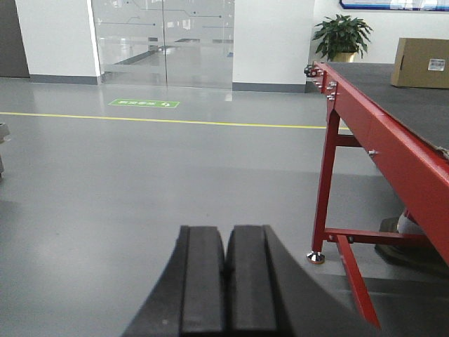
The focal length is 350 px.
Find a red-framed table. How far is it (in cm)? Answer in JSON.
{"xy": [393, 134], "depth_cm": 70.7}
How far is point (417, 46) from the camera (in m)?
1.01
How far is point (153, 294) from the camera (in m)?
0.09
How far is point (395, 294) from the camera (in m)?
1.32
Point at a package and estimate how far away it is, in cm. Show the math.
Location: (422, 62)
Opposite edges: (419, 87), (421, 38)
Span in the image = √((421 - 419)² + (87 - 38)²) = 49 px
Physical span ≈ 13.8 cm
Depth = focal length × physical span / span in the image = 350 × 13.8 / 49 = 98.6 cm
